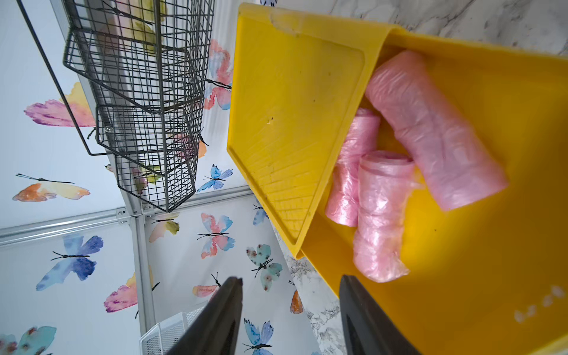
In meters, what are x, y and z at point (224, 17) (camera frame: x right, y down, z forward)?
(-0.102, -0.249, 0.335)

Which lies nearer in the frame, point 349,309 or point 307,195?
point 349,309

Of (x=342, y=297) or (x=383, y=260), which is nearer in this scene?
(x=342, y=297)

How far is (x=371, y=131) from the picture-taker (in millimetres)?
164

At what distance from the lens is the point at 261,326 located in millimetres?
604

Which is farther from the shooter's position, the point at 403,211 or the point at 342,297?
the point at 403,211

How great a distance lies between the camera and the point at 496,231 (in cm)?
13.3

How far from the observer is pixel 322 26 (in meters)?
0.136

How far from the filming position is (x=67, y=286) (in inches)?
19.10

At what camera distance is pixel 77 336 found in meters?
0.455

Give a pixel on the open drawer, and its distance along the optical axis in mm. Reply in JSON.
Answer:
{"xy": [507, 245], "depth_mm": 130}

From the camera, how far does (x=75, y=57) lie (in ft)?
0.825

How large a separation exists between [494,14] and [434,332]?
1.042 feet

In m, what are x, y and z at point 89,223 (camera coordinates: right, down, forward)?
(-0.533, 0.121, 0.541)

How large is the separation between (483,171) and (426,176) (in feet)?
0.090

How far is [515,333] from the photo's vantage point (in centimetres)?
12.2

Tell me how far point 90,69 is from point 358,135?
0.362 metres

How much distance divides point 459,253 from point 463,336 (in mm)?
60
